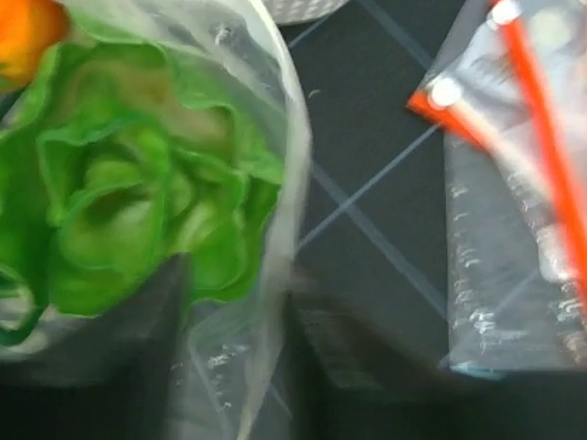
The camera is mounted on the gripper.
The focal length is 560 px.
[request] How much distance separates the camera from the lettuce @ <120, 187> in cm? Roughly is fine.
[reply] 18 centimeters
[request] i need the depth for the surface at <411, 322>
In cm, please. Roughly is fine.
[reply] 35 centimeters
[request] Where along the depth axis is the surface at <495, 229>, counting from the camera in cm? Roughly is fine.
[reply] 36 centimeters
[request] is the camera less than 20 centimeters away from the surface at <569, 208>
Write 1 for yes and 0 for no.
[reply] 0
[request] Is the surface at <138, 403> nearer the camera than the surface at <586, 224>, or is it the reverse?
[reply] the surface at <138, 403>
